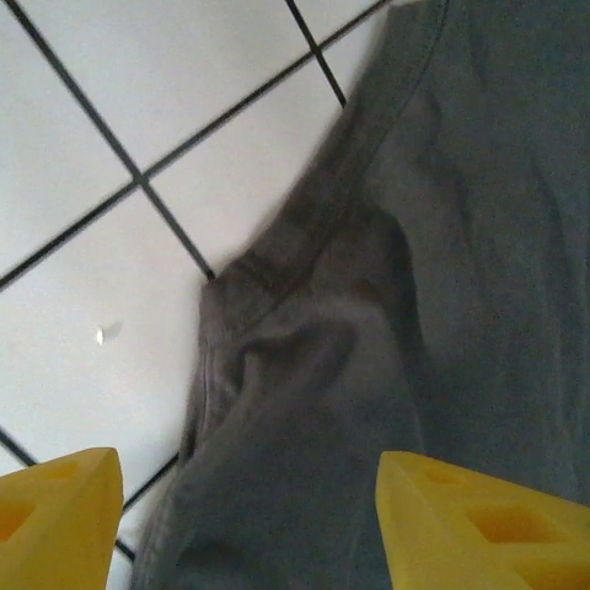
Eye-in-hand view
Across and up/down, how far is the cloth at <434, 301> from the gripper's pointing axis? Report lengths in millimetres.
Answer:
right by 100mm, down by 44mm
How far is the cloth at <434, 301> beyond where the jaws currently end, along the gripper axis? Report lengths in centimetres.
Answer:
16.2cm
